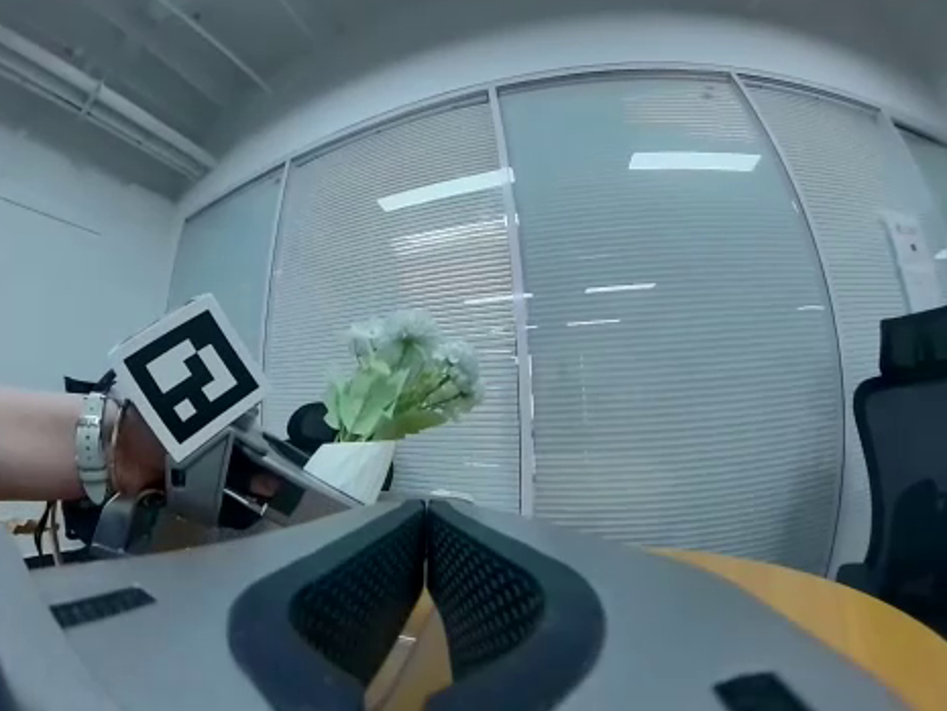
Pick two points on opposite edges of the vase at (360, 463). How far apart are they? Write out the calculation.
Actual span ≈ 5.2 cm
Edges: (324, 445), (386, 476)
Apparent span = √((386 - 324)² + (476 - 445)²) = 69 px
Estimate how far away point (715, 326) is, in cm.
72.3
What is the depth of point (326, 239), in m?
1.266
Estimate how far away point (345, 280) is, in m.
1.196
